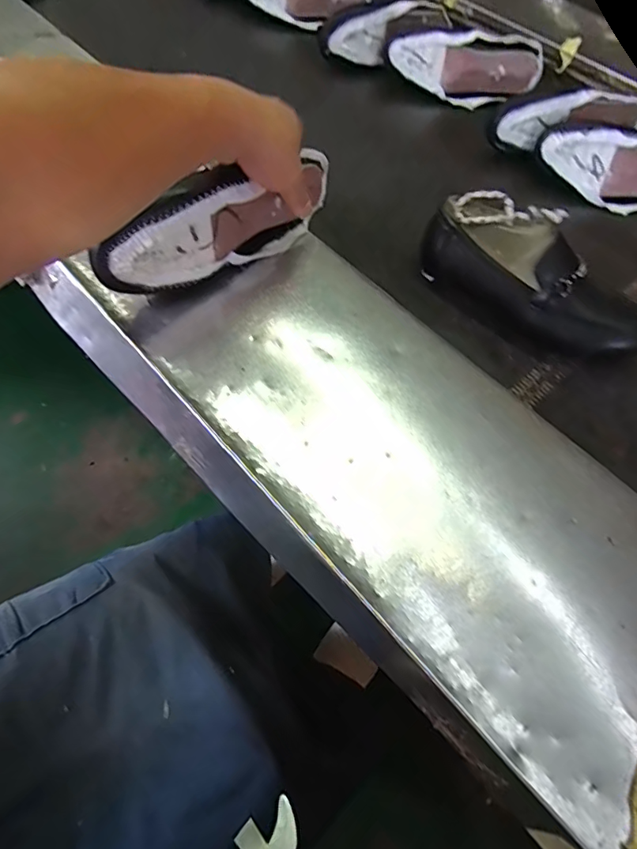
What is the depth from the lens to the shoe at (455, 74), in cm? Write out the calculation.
Edge pixels: (385, 57), (543, 58)
Physical span across the view ≈ 24.9 cm
Apparent span = √((543 - 385)² + (58 - 57)²) = 158 px
Focal length ≈ 480 px
Depth = focal length · physical span / apparent span = 480 · 24.9 / 158 = 75.6 cm
